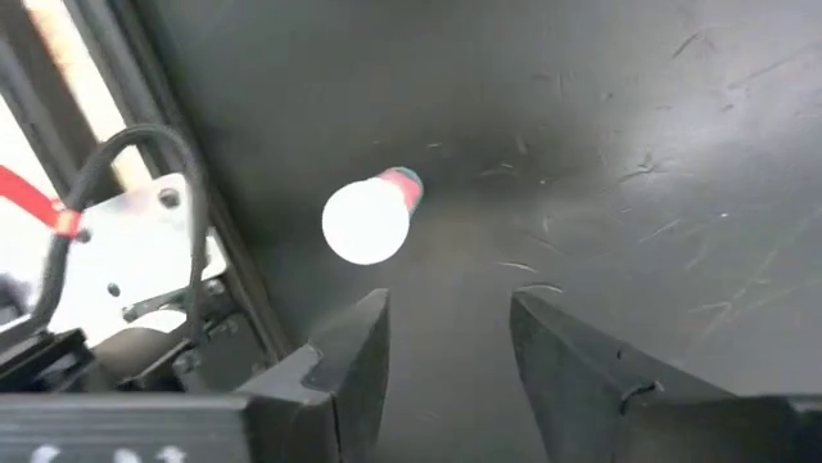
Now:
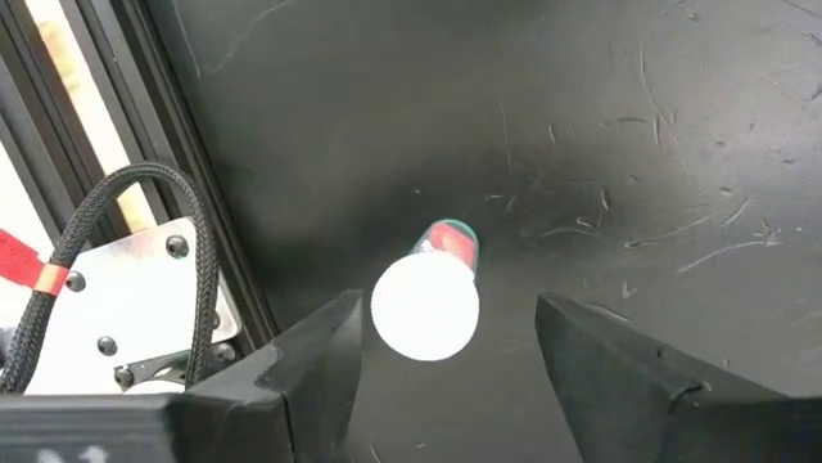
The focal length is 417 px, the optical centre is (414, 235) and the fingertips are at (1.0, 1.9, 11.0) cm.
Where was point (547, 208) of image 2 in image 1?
[477, 153]
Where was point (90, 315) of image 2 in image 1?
[99, 263]
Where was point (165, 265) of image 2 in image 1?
[159, 217]
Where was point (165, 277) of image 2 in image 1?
[160, 227]
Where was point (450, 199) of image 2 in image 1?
[398, 150]
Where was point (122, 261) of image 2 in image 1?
[123, 215]
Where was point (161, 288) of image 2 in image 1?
[156, 238]
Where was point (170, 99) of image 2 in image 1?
[156, 72]
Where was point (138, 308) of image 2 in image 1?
[138, 254]
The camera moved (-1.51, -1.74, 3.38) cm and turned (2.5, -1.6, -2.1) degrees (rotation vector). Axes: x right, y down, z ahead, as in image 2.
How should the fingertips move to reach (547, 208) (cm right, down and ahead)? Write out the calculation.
Match in image 1: (477, 153)
Lens distortion: small
With the camera's turn undone = (477, 153) rotated by (-2.5, 1.6, 2.1) degrees = (491, 174)
Disparity in x = 491 - 547 = -56 px
Pixels from centre = 491 - 414 = 77 px
Depth = (focal length * move right - pixels from centre * move ahead) / disparity = (417 * (-1.51) - 77 * 3.38) / (-56) = (-629.67 - 260.26) / (-56) = -889.93 / (-56) = 15.9 cm
Right of the camera = (x - centre x) * depth / focal length = (547 - 414) * 15.9 / 417 = 5.1 cm
Down from the camera = (y - centre y) * depth / focal length = (208 - 235) * 15.9 / 417 = -1.0 cm
From the fingertips = (right, down, depth) - fingertips = (5.1, -1.0, 15.9) - (1.0, 1.9, 11.0) = (4.1, -2.9, 4.9) cm
Between the fingers? no
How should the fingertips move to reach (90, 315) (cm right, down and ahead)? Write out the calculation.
Match in image 1: (99, 263)
Lens distortion: small
With the camera's turn undone = (99, 263) rotated by (-2.5, 1.6, 2.1) degrees = (115, 269)
Disparity in y = 269 - 315 = -46 px
Pixels from centre = 269 - 235 = 34 px
Depth = (focal length * move down - pixels from centre * move ahead) / disparity = (417 * (-1.74) - 34 * 3.38) / (-46) = (-725.58 - 114.92) / (-46) = -840.5 / (-46) = 18.3 cm
Right of the camera ~ -14.4 cm
Down from the camera ~ 3.6 cm
From the fingertips = (right, down, depth) - fingertips = (-14.4, 3.6, 18.3) - (1.0, 1.9, 11.0) = (-15.4, 1.7, 7.3) cm
Between the fingers? no
